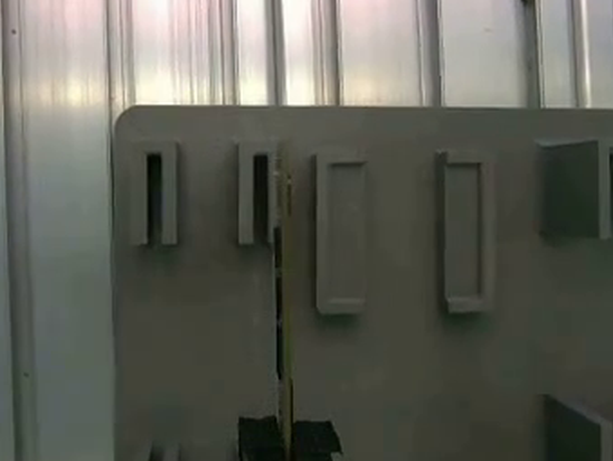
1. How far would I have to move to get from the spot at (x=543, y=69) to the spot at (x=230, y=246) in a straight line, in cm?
14.0 cm
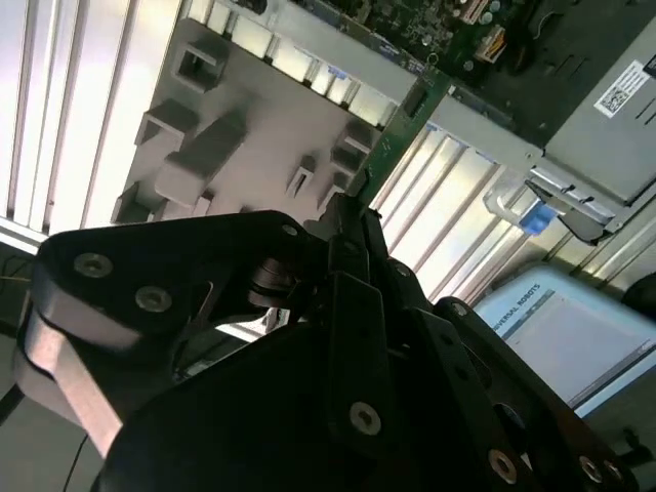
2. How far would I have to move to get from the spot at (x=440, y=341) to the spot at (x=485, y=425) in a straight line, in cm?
2.3 cm
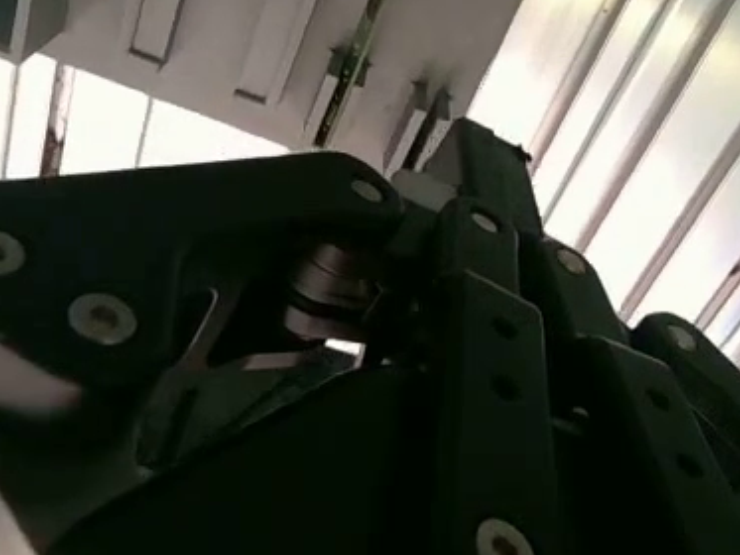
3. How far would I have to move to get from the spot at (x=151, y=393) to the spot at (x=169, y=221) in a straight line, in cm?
2.4 cm
